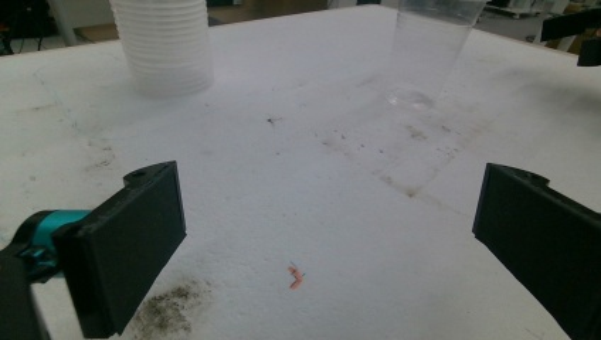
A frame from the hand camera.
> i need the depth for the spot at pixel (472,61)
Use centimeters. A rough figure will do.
42
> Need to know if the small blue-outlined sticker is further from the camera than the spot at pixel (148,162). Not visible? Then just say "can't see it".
can't see it
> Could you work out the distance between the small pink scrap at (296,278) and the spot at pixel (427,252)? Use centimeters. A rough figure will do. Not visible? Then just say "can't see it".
7
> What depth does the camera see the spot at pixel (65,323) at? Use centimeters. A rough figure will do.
12
